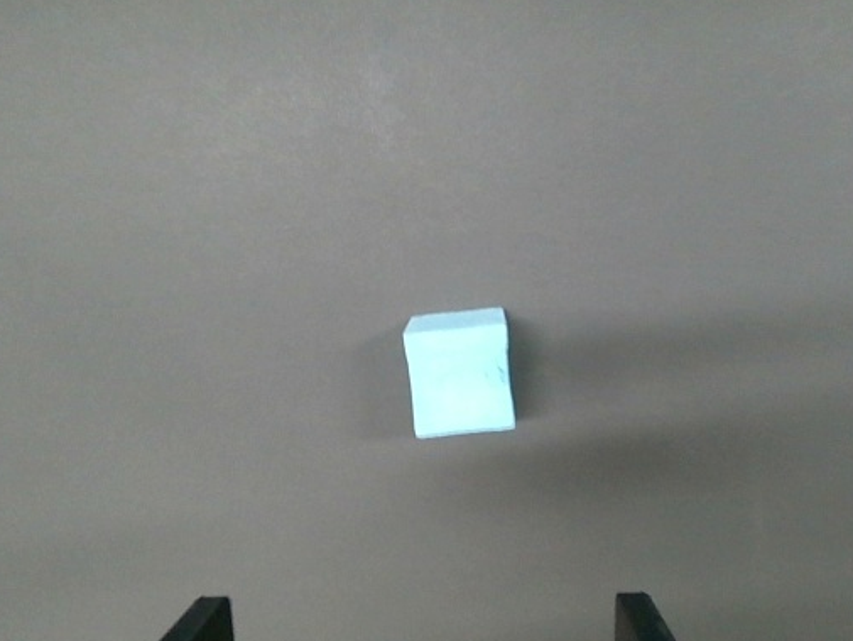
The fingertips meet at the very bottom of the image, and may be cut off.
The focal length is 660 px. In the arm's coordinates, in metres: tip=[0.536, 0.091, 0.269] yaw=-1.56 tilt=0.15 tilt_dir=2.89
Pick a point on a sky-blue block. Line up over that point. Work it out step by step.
Sky-blue block: at (456, 349)
Spot straight below the gripper: (464, 412)
Offset right in the picture ≈ -0.003 m
Offset up in the picture ≈ 0.035 m
Picture right, in the arm's axes = (cos(yaw), sin(yaw)) = (cos(-1.56), sin(-1.56)) = (0.011, -1.000)
Picture up, in the arm's axes = (-sin(yaw), cos(yaw)) = (1.000, 0.011)
Move = offset right × picture right + offset up × picture up = -0.003 × (0.011, -1.000) + 0.035 × (1.000, 0.011) = (0.035, 0.003) m
Target = tip + move = (0.536, 0.091) + (0.035, 0.003) = (0.571, 0.094) m
Length of the move = √(0.035² + 0.003²) = 0.035 m
Lined up before the move (within 0.02 m)? 0.035 ≥ 0.02, so no
